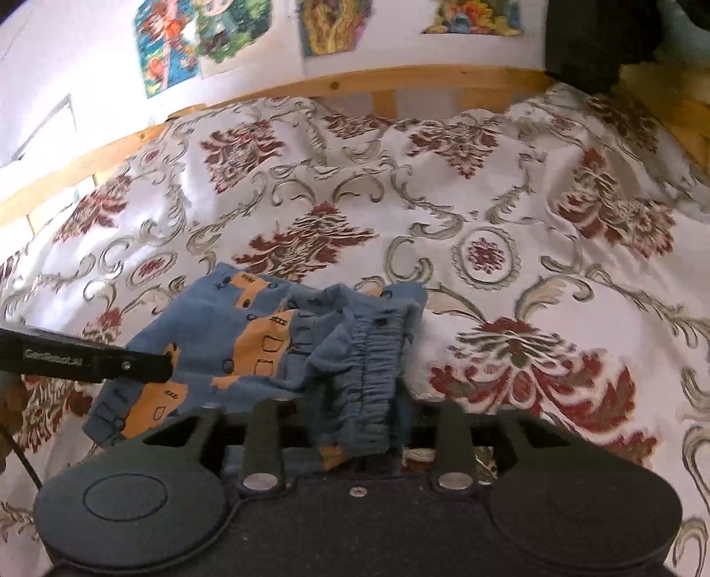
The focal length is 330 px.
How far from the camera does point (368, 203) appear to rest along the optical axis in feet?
1.44

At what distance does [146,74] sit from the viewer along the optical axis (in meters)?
0.71

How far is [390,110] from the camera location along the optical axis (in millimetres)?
663

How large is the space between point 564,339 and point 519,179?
0.29 meters

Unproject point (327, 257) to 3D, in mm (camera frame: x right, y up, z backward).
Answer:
(-31, 48, -329)

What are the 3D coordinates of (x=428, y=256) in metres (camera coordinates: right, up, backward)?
(0.065, 0.045, -0.303)

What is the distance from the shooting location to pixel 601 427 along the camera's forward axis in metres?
0.14

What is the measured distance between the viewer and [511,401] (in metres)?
0.17

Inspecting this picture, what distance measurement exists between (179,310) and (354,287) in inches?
5.81

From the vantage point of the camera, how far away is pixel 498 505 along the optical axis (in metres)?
0.05

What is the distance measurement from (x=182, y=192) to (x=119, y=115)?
2.751 ft

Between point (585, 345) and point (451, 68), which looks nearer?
point (585, 345)

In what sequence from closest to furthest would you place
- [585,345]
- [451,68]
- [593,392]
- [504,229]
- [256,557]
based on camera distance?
[256,557]
[593,392]
[585,345]
[504,229]
[451,68]

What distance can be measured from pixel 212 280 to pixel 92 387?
15.2 centimetres

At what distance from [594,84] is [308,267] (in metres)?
0.50

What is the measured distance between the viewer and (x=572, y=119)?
35.4 centimetres

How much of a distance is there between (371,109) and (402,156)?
1.032 ft

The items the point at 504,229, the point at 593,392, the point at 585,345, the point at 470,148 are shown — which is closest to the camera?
the point at 593,392

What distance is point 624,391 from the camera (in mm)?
145

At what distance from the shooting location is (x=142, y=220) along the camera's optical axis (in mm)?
414

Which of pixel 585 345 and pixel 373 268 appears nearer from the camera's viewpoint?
pixel 585 345

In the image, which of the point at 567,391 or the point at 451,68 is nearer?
the point at 567,391

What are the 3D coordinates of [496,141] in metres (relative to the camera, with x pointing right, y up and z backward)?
(0.200, 0.238, -0.411)
